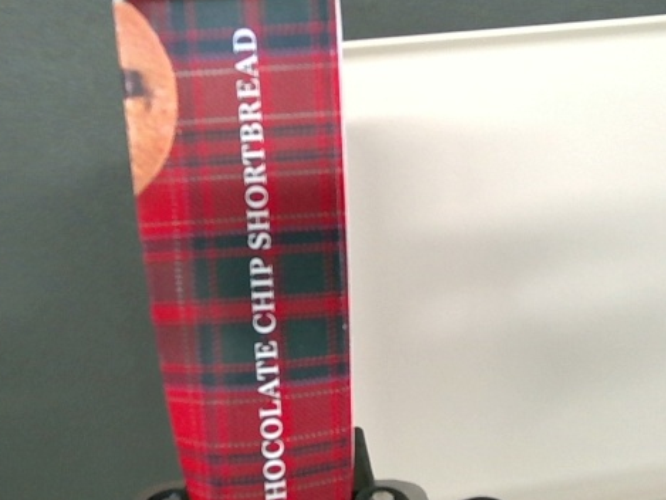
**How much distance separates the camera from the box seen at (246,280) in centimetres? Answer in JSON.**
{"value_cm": 10.4}

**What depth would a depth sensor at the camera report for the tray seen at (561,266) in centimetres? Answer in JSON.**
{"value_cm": 30.9}

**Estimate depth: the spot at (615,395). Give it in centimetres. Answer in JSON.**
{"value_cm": 32.8}

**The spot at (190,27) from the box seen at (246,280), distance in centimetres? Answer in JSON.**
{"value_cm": 4.5}

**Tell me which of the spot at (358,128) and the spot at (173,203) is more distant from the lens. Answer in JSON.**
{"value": "spot at (358,128)"}

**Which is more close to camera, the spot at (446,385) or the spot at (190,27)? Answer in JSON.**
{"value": "spot at (190,27)"}

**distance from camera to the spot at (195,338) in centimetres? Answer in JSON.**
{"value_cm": 10.5}

